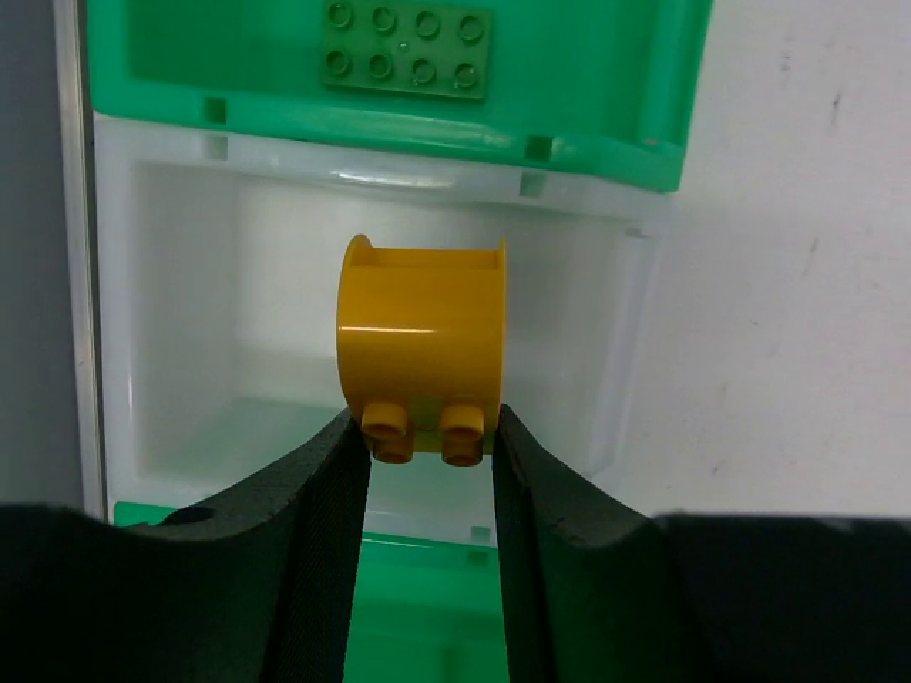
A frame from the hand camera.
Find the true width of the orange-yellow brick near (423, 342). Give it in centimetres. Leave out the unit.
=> 3.5
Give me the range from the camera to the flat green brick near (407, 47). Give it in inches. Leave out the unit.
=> 8.1
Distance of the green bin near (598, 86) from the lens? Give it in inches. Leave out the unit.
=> 8.5
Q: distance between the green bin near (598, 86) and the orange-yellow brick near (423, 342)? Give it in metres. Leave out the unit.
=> 0.155
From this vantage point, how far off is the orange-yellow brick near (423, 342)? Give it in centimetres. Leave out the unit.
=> 11.4
